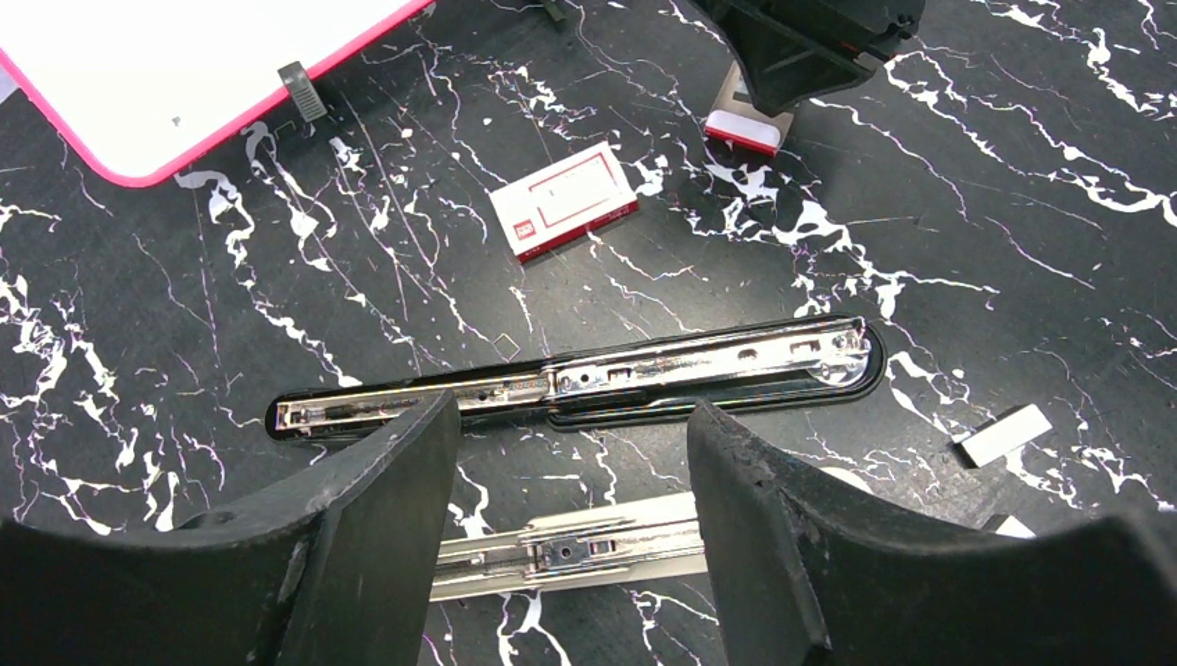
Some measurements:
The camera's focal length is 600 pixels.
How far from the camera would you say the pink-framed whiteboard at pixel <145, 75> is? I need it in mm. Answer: 311 millimetres or so.
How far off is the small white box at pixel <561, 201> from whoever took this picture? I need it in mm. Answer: That's 309 millimetres.
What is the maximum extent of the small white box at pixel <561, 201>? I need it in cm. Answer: It's about 6.8 centimetres long.
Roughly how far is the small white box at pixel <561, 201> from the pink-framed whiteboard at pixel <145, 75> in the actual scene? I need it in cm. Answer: 22.9 centimetres or so.
